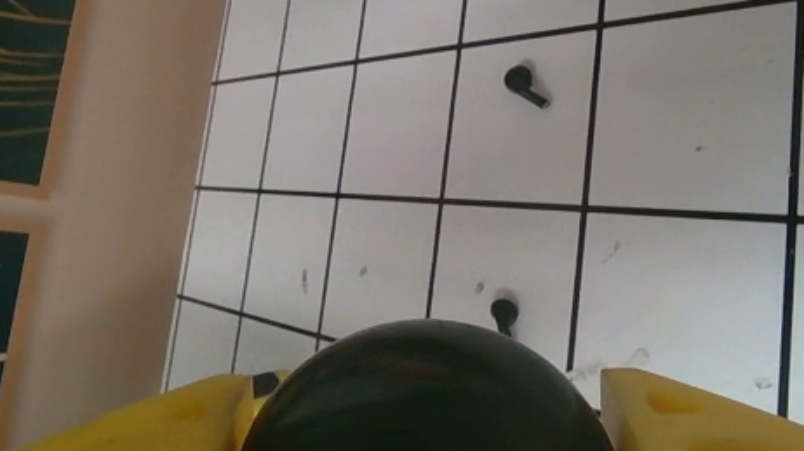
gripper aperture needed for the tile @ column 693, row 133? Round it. around 9cm
